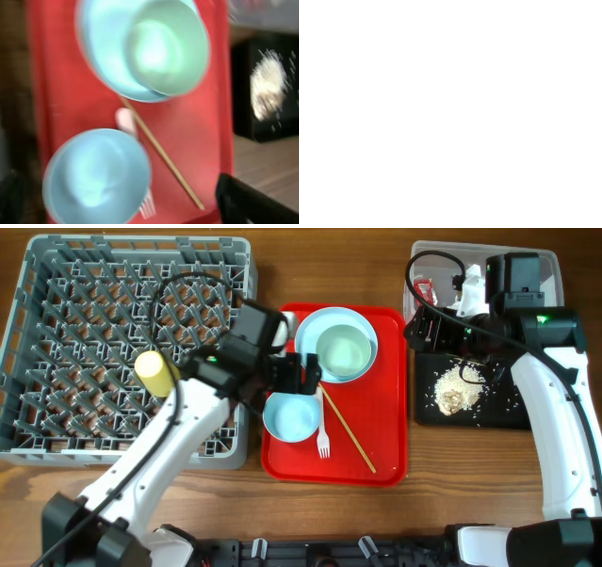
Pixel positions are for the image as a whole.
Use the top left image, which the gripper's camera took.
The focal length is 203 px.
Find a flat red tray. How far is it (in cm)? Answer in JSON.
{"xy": [55, 93], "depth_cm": 24.6}
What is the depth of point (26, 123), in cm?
23.5
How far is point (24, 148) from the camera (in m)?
0.235
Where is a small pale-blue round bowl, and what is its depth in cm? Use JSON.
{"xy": [97, 177], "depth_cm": 26.7}
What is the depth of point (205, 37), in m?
0.270
